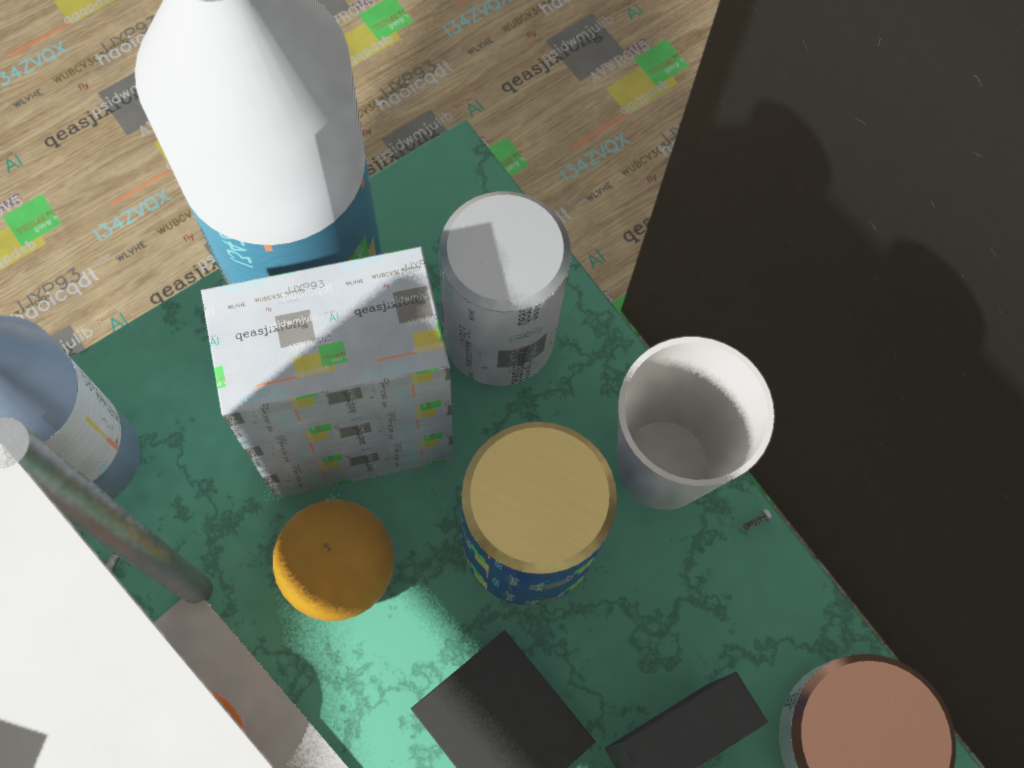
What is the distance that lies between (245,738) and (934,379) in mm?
704

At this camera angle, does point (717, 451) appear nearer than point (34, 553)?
No

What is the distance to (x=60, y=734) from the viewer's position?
13.77 inches

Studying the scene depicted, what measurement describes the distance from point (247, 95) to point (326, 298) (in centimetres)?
11.0

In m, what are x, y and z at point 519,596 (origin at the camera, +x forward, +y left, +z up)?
(0.624, -0.004, -0.111)

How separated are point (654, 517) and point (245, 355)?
26.2cm

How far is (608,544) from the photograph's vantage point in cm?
66.8

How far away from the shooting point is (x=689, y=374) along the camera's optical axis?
24.87 inches

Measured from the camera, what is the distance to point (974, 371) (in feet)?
2.838

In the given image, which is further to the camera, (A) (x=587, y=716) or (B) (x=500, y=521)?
(A) (x=587, y=716)

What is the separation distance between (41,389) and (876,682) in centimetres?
43.4

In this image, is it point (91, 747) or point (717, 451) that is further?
point (717, 451)

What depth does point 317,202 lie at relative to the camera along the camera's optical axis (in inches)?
20.87

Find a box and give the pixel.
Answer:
(691, 728)

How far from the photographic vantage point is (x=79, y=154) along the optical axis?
147.7 cm

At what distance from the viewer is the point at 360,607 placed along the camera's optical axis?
2.019ft

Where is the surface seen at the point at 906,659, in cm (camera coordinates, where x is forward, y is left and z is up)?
(129.2, -42.8, -29.9)

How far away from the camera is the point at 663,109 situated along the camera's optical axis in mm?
1528
